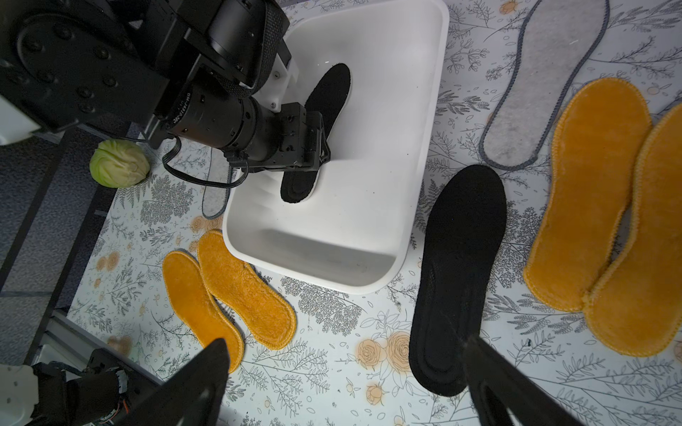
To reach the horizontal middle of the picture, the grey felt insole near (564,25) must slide left.
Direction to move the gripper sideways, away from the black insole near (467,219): left.
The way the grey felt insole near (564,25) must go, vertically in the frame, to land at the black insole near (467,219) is down.
